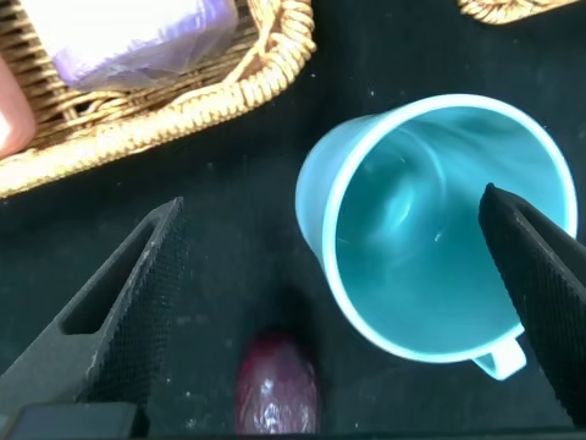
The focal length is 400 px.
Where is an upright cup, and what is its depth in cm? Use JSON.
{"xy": [438, 226], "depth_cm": 17.5}
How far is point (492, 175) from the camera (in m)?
0.14
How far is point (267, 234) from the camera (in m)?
0.20
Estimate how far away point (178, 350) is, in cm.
20.4
